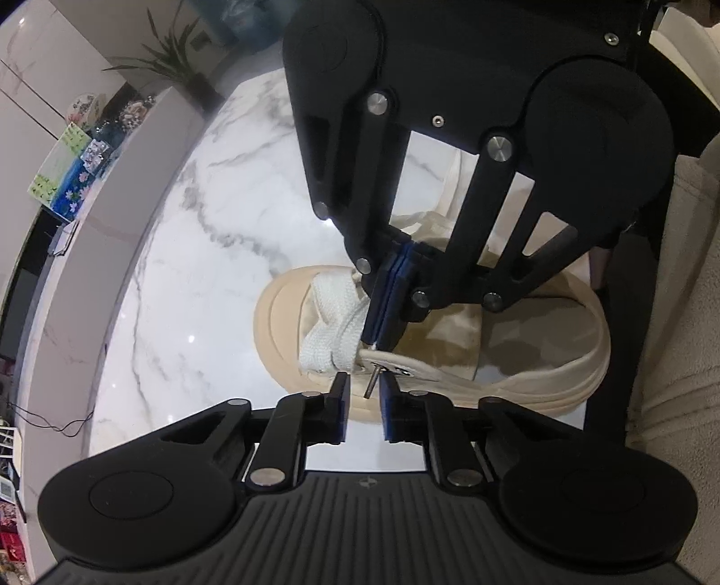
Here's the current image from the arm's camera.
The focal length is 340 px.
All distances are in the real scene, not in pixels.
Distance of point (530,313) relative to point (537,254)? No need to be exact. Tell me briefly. Best guess: 11 cm.
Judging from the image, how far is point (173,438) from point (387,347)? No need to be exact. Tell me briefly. It's about 10 cm.
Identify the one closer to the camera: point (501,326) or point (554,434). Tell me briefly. Closer: point (554,434)
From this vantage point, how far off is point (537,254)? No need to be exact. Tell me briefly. It's about 9 cm away.
